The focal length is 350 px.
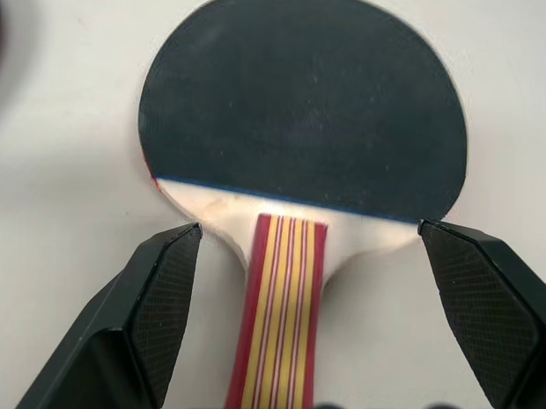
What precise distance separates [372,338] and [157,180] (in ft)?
0.34

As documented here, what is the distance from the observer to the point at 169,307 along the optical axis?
0.08 metres

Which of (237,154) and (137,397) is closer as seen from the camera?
(137,397)

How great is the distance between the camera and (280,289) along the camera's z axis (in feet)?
0.39

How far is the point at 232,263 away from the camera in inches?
5.30

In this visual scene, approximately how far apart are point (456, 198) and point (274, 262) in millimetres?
91

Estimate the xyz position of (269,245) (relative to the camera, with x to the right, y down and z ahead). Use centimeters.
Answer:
(-0.1, 1.5, 12.8)

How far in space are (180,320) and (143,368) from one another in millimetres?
20

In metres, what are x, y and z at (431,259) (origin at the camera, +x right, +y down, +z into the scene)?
(0.046, 0.016, 0.101)

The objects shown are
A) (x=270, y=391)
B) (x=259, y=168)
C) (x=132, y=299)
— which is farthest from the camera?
(x=259, y=168)

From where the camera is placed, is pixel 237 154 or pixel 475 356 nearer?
pixel 475 356

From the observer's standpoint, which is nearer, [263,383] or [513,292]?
[513,292]

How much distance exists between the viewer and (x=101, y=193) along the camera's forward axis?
0.14 m

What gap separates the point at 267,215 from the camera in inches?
5.32

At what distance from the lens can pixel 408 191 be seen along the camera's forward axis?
153 mm

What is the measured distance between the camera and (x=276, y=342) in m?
0.11

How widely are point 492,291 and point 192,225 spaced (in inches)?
2.90

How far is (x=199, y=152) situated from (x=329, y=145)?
5.7 centimetres

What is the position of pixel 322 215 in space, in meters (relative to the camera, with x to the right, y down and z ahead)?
(0.020, 0.004, 0.143)

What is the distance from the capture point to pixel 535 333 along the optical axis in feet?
0.20

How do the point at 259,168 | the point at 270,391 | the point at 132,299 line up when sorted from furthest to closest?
the point at 259,168 → the point at 270,391 → the point at 132,299

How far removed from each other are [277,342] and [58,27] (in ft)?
0.61

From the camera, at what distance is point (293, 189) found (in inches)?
5.72
